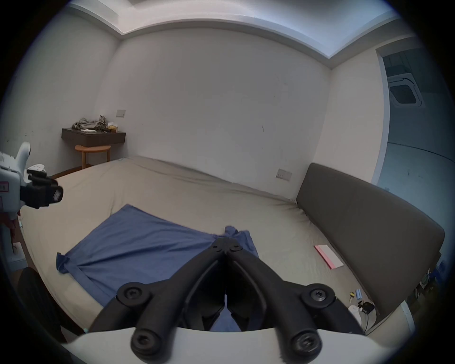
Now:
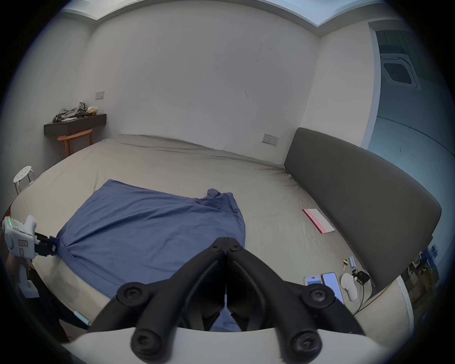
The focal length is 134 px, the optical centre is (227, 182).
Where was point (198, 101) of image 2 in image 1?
[216, 133]
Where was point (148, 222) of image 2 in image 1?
[168, 255]
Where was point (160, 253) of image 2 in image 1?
hidden
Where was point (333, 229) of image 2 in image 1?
[342, 264]
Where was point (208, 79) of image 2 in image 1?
[227, 112]
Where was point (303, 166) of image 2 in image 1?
[315, 201]
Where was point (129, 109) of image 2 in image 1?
[148, 132]
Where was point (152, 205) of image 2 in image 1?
[171, 237]
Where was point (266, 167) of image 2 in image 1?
[279, 202]
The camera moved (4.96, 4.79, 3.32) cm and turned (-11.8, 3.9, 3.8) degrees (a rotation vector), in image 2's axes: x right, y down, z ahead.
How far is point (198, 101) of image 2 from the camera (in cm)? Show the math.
Same point in image 1: (216, 133)
Lens distortion: too large to triangulate
Depth by eye ≈ 114.6 cm
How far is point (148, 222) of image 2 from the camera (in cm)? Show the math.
Same point in image 1: (168, 255)
Lens distortion: too large to triangulate
Depth by eye ≈ 40.6 cm
